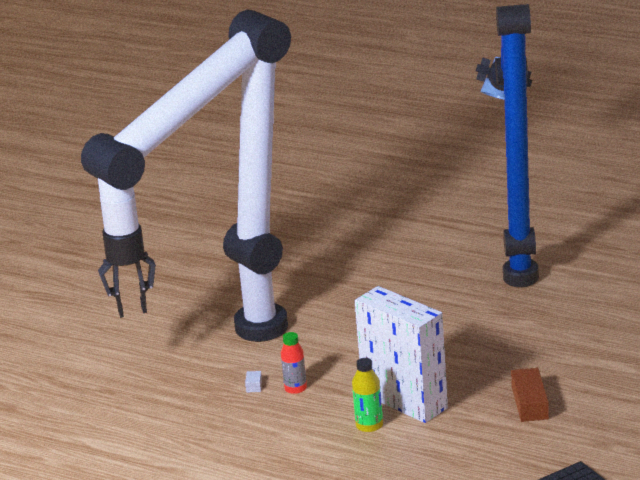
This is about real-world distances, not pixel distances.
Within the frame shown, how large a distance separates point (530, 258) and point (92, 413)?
0.98 metres

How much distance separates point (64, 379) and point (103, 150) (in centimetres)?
56.5

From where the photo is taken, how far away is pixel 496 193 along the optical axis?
4.58 metres

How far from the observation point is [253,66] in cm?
386.3

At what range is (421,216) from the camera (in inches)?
177.66

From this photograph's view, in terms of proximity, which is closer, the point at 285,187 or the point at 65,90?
the point at 285,187

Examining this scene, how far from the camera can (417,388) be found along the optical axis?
3764 mm

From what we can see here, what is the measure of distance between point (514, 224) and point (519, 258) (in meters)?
0.08

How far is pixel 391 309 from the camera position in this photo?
374.8 centimetres

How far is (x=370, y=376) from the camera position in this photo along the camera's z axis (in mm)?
3733

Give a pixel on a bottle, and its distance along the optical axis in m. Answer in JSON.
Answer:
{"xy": [293, 364], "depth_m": 3.883}

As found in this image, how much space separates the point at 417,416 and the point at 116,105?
169.5 centimetres

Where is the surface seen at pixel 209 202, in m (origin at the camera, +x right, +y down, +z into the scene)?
(-0.259, -0.088, 4.656)

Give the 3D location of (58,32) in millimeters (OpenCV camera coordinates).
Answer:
(-741, -588, 5638)

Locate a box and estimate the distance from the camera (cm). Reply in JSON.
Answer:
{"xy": [404, 351], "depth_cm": 374.6}

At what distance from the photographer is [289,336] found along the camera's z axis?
3877 millimetres

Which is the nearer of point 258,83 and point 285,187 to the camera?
point 258,83

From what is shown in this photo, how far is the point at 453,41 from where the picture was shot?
17.586 ft

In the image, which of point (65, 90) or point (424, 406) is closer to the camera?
point (424, 406)
